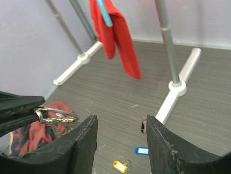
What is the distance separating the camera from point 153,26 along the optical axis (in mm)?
818

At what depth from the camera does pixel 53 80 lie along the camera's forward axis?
3.164 feet

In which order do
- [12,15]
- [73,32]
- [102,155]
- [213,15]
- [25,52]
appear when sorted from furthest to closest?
[73,32]
[25,52]
[12,15]
[213,15]
[102,155]

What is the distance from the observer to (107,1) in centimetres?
40.7

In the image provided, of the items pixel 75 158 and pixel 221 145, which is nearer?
pixel 75 158

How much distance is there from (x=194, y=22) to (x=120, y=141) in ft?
1.645

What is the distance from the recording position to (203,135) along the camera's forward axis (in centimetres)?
52.2

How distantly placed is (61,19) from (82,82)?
0.882ft

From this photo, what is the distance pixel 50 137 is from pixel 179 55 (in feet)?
1.854

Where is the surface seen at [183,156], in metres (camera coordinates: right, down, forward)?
(0.026, 0.026, 0.070)

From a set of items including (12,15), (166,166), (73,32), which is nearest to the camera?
(166,166)

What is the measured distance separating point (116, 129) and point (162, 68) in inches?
11.55

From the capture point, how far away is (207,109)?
1.860 ft

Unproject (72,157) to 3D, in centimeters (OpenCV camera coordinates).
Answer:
(-1.8, 3.0, 8.0)

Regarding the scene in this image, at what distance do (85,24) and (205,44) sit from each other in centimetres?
61.1

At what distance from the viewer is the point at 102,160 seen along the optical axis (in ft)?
1.934

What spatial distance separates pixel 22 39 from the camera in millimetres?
814

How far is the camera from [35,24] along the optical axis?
842 mm

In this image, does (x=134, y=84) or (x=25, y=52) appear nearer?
(x=134, y=84)

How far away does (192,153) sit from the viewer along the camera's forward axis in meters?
0.074

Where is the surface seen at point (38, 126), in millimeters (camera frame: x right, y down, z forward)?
(-272, 138, 688)

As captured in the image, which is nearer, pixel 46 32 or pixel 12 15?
pixel 12 15

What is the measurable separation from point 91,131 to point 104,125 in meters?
0.561
